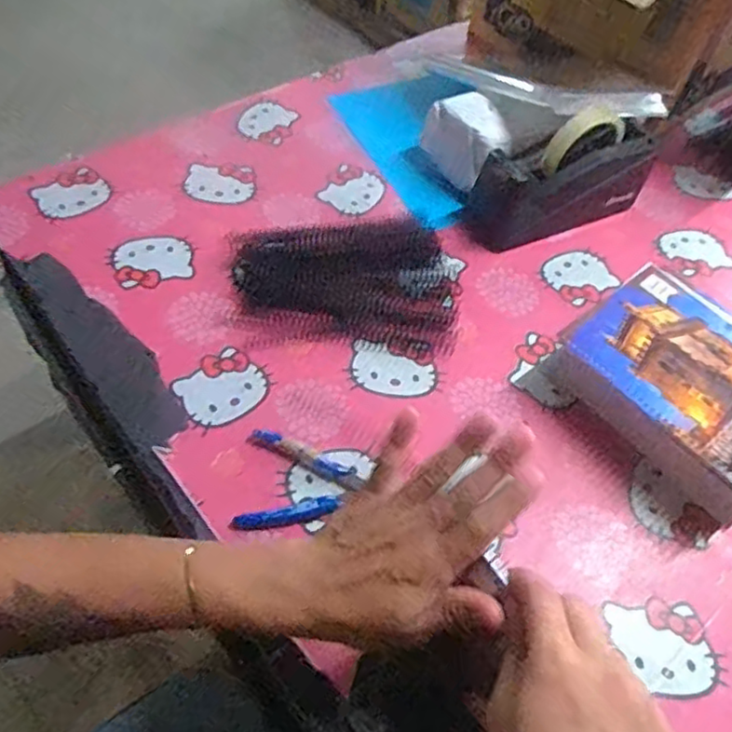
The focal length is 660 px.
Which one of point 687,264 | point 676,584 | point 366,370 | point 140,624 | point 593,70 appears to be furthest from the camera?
point 593,70

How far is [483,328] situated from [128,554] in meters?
0.409

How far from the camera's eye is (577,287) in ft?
2.387

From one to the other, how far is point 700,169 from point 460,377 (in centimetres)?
49.9

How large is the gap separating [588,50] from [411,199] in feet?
1.100

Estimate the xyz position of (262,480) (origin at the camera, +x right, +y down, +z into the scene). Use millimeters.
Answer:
(-88, 97, 561)

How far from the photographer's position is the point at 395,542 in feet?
1.269

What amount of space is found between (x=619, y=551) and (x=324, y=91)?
0.692m

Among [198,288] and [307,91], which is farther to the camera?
[307,91]

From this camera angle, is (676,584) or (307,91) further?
(307,91)

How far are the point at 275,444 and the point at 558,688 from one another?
12.85 inches

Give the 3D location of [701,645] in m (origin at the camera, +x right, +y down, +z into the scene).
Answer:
(0.260, 0.216, 0.512)

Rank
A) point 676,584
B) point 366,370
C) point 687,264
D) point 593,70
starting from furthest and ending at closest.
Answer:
point 593,70 → point 687,264 → point 366,370 → point 676,584

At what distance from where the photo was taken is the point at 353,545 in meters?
0.394

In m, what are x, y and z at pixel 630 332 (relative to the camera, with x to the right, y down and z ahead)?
(0.238, -0.030, 0.596)

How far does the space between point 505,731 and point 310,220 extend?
0.562 metres

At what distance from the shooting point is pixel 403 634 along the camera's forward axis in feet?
1.253

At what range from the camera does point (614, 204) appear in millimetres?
784

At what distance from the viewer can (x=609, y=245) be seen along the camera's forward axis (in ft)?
2.516

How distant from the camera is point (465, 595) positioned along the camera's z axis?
37.0 centimetres

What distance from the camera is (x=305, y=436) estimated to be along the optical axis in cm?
59.4

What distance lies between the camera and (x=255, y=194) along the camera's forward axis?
2.547 ft

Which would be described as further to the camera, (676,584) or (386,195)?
(386,195)
